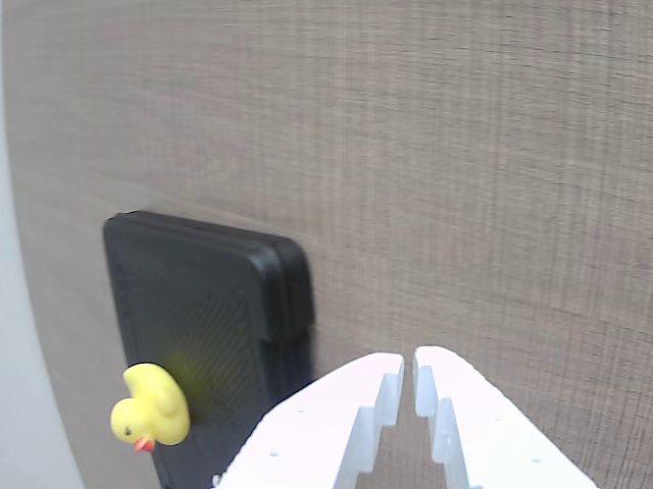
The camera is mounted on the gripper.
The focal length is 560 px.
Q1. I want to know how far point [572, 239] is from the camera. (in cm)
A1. 12.6 centimetres.

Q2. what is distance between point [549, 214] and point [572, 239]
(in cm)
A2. 0.8 centimetres.

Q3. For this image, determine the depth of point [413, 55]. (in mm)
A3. 139 millimetres.

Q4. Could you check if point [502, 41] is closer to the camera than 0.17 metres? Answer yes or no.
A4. Yes.

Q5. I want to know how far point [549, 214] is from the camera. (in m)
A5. 0.128 metres.

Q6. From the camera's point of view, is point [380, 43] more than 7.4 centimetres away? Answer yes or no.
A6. Yes.

